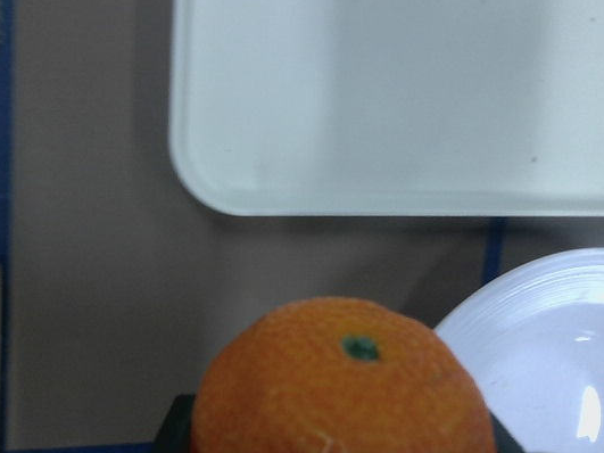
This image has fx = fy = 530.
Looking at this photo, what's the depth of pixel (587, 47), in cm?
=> Roughly 27.3 cm.
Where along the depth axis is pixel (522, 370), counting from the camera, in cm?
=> About 28.1 cm.
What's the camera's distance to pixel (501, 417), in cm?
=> Roughly 28.3 cm.
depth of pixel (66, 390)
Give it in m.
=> It's about 0.232 m away.
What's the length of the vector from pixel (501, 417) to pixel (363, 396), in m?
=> ~0.204 m
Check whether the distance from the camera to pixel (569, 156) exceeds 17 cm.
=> Yep
